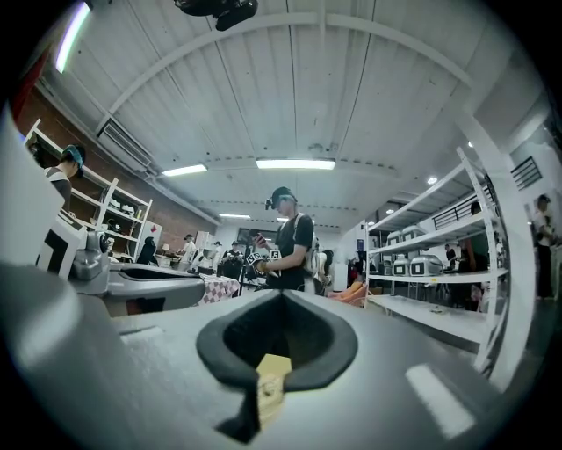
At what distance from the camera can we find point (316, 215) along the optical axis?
4.705 m

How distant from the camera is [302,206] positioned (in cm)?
418.9

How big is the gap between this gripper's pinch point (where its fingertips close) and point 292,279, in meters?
0.913

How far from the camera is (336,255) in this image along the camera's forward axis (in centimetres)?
524.2

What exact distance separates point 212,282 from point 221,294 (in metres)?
0.252

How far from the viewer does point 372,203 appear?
3.226m

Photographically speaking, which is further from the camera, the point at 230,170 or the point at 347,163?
the point at 230,170

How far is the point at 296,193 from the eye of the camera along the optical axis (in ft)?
11.458

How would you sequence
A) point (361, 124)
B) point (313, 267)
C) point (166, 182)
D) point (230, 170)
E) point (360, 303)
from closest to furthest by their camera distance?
point (313, 267), point (361, 124), point (360, 303), point (230, 170), point (166, 182)

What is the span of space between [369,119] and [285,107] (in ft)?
3.727

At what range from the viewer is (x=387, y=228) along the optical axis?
2.087 meters

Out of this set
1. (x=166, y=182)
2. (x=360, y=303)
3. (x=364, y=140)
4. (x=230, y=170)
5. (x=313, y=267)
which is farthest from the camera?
(x=166, y=182)

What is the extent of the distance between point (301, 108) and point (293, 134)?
449mm

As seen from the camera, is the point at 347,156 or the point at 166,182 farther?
the point at 166,182

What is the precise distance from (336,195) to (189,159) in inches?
145.36

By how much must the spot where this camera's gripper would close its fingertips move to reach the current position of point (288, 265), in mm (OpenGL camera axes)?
(47, -232, -763)

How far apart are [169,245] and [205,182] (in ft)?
8.068

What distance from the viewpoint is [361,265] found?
192.77 inches

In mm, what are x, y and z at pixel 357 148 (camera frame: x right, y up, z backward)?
(1238, 1246, -1823)

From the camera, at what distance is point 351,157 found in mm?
2050

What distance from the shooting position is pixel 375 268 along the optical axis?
487.6 cm

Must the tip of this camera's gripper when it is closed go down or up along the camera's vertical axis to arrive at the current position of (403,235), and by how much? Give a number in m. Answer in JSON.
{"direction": "down", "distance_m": 0.125}

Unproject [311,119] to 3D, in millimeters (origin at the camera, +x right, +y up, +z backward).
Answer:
(398, 1437, -1526)

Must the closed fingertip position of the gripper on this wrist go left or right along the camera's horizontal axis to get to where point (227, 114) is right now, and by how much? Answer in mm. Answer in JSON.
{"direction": "left", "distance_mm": 787}

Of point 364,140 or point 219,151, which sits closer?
point 364,140

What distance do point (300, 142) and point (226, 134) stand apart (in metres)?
1.238

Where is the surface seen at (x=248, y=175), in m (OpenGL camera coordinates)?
(-0.806, 1.135, -2.929)
